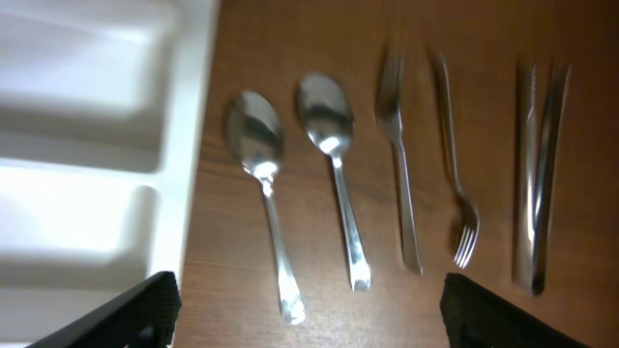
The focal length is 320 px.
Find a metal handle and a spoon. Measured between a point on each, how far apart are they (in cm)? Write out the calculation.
Metal handle: at (291, 304), depth ≈ 26.0 cm
Spoon: at (254, 127), depth ≈ 23.7 cm
Gap in the image plane ≈ 14.6 cm
Depth gap = 26.0 - 23.7 = 2.3 cm
Distance = √(gap in the image plane² + depth gap²) = √(14.6² + 2.3²) = 14.8 cm
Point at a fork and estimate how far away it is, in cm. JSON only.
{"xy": [469, 233], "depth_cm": 29.8}
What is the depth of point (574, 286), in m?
0.34
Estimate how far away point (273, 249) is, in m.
0.25
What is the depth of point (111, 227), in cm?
22.0
